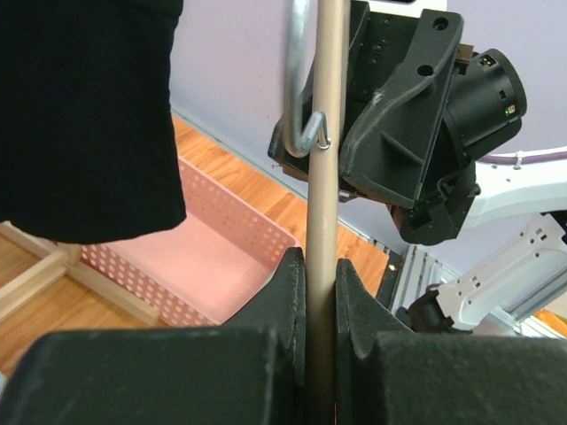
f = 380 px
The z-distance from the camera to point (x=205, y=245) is 64 centimeters.
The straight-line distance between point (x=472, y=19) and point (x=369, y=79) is 54 centimeters.
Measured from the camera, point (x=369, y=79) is 21 centimeters away.
